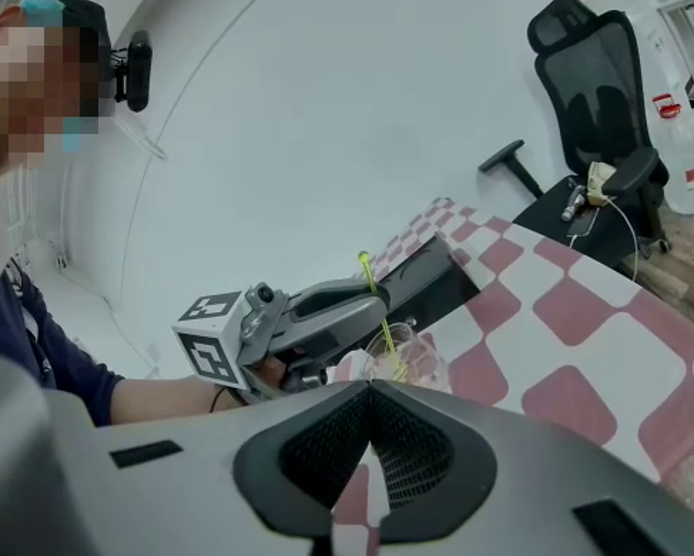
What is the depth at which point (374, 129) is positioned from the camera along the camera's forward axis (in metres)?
0.788

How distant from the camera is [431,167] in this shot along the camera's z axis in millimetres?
814

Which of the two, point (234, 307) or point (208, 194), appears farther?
point (208, 194)

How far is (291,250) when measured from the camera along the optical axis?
106.1 cm

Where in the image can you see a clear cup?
(398, 349)

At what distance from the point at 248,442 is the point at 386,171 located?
0.965 m

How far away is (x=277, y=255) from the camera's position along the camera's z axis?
1086mm

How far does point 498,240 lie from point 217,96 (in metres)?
1.330

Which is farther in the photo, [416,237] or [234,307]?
[416,237]

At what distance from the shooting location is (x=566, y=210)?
1.727ft

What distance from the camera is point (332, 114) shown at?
0.788 metres

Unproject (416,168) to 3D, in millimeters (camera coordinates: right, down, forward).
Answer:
(291, -469, 827)

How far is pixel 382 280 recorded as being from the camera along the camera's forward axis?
48.4 centimetres

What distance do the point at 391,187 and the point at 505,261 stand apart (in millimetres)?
691

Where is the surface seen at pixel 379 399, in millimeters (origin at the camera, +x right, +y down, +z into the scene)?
(15, 59, 95)

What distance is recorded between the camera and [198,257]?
116.8 cm

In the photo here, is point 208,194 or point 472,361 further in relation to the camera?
point 208,194

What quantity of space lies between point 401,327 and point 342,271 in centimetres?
80.5
